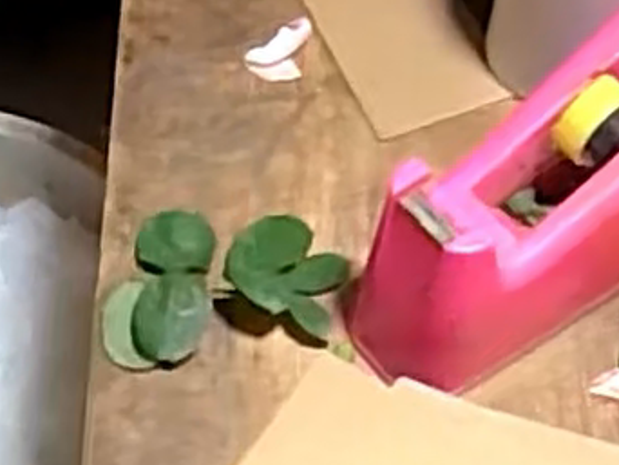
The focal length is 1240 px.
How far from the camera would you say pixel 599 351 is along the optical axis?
0.552m

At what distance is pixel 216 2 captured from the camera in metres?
0.653

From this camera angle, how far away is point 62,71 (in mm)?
1691

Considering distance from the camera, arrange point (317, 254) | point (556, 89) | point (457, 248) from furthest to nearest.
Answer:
1. point (317, 254)
2. point (556, 89)
3. point (457, 248)

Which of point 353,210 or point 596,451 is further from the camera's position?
point 353,210

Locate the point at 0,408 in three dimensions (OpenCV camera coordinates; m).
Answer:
(-0.256, 0.145, 1.036)

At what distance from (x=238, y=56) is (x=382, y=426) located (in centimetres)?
23.2

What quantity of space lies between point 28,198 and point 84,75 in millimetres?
571

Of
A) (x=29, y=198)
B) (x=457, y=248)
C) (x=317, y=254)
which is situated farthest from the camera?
(x=29, y=198)

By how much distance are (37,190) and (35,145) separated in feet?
0.164

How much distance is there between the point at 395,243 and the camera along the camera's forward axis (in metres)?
0.482

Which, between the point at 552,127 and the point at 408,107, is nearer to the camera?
the point at 552,127

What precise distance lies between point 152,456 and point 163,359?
0.136ft

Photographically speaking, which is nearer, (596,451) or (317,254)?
(596,451)

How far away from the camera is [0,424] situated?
1.033m

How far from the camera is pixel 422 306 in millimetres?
486

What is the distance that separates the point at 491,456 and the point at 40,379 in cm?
64.7

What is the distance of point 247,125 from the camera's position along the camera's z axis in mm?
618

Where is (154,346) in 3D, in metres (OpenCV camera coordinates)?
(-0.067, 0.049, 0.539)

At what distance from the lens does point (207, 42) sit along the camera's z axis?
2.103ft

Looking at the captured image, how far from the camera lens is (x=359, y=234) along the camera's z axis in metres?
0.580

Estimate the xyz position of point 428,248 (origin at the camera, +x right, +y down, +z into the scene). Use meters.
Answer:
(0.045, 0.006, 0.472)

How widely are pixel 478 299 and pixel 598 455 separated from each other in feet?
0.241
